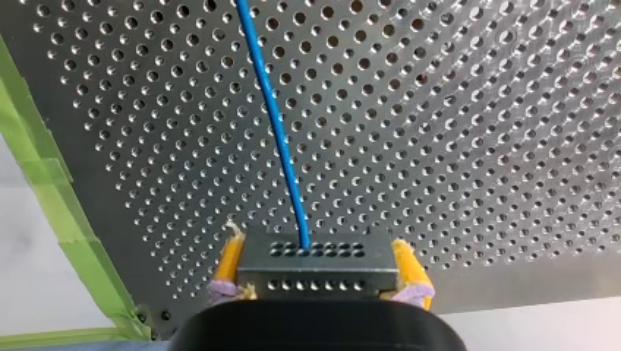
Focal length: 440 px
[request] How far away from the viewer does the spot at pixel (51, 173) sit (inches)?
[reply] 15.5
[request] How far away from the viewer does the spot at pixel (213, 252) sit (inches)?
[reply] 17.1
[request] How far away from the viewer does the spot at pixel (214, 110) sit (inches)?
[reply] 13.9
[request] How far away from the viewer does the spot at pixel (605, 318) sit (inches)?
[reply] 18.1
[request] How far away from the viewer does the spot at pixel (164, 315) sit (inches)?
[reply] 19.3
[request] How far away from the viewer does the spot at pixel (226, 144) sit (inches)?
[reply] 14.5
